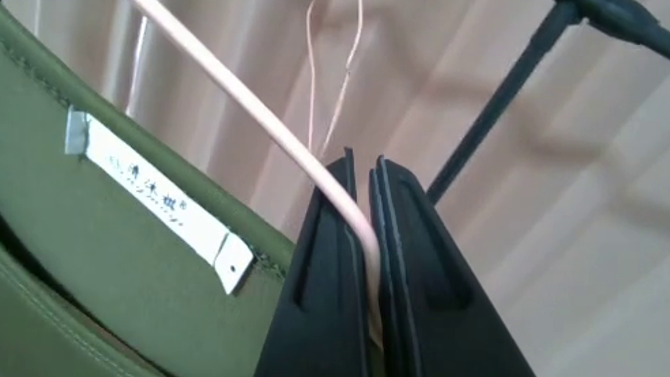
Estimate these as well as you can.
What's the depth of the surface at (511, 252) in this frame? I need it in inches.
Around 31.8in.

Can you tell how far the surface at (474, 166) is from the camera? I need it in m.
That's 0.745m.

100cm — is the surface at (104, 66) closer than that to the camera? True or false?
true

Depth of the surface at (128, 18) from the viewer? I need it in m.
About 0.741m.

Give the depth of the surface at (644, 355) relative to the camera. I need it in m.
The camera is 0.717m from the surface at (644, 355).

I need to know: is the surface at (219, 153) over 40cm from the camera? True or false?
true

